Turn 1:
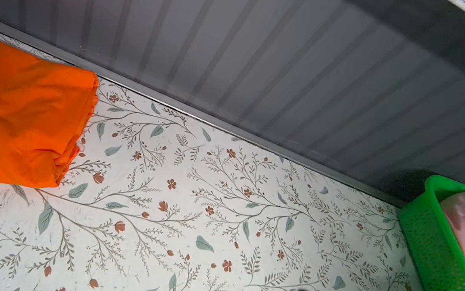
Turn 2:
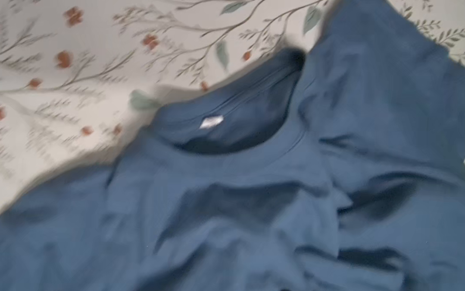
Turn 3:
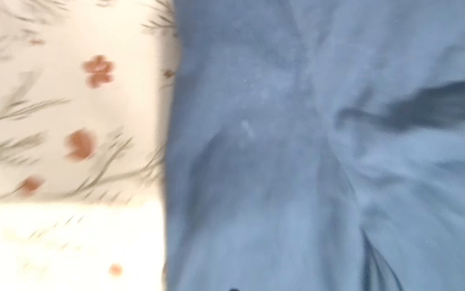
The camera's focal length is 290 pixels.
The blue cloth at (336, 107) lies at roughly 0.172 m from the camera.
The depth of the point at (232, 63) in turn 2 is 0.282 m.
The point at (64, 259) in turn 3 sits 0.135 m from the camera.
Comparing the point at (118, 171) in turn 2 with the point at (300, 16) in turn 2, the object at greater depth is the point at (300, 16) in turn 2.
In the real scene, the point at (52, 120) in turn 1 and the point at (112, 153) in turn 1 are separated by 0.100 m, point to point.
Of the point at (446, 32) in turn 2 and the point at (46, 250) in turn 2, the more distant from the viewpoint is the point at (446, 32) in turn 2.
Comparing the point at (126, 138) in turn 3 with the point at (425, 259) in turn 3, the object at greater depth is the point at (425, 259) in turn 3.
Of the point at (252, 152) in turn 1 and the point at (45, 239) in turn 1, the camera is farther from the point at (252, 152) in turn 1.
